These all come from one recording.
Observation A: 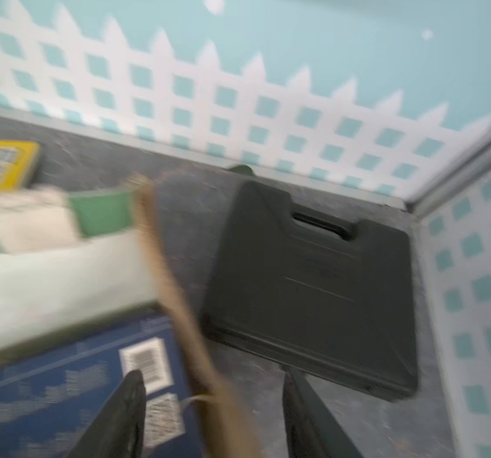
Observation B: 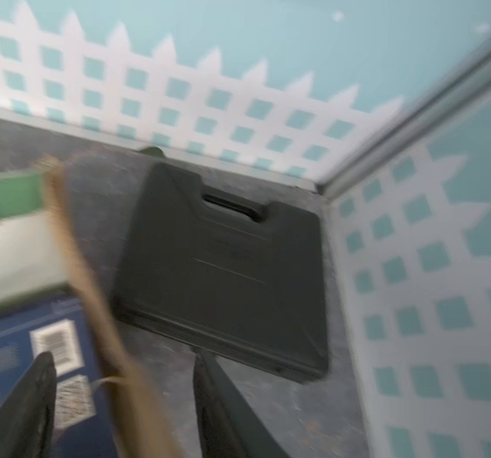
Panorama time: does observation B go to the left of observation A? no
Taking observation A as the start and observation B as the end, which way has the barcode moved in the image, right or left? left
